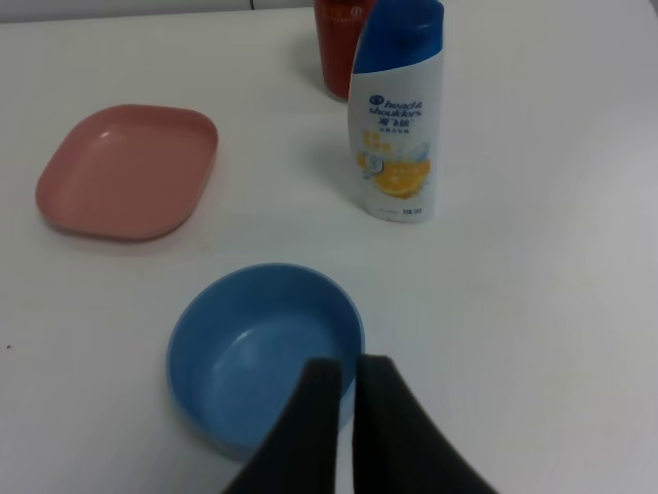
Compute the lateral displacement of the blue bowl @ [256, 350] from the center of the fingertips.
4.3 centimeters to the left
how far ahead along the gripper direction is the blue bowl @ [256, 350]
25.0 centimeters
